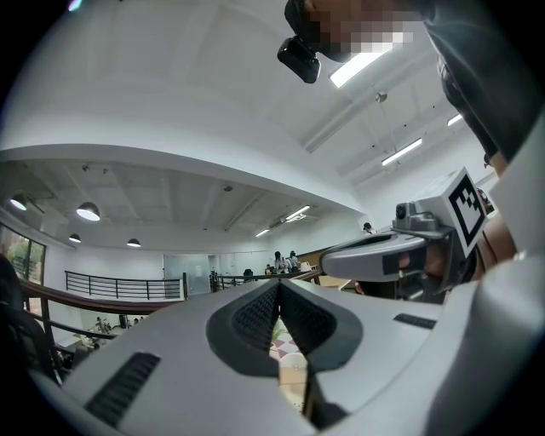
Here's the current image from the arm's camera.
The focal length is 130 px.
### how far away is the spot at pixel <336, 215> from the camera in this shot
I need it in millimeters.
4779

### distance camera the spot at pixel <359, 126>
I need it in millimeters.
2166

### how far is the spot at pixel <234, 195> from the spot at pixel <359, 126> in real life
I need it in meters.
3.599

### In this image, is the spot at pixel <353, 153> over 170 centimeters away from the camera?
Yes

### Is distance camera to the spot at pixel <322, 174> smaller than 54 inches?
No

